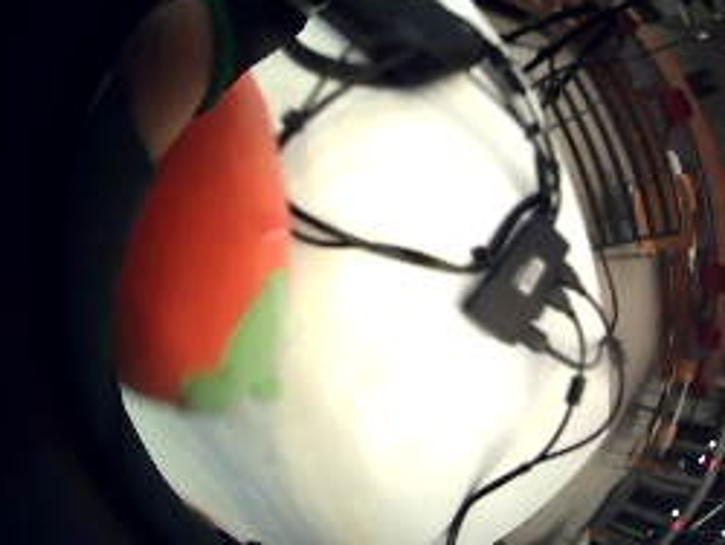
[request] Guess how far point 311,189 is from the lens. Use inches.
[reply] 4.9 inches.
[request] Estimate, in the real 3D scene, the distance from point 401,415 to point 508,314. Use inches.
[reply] roughly 3.6 inches
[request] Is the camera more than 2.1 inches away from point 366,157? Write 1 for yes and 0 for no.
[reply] 1
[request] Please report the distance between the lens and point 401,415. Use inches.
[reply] Its depth is about 5.1 inches.
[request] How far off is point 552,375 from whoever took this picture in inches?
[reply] It's roughly 5.5 inches from the lens.
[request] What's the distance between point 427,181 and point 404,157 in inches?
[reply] 0.8 inches or so.
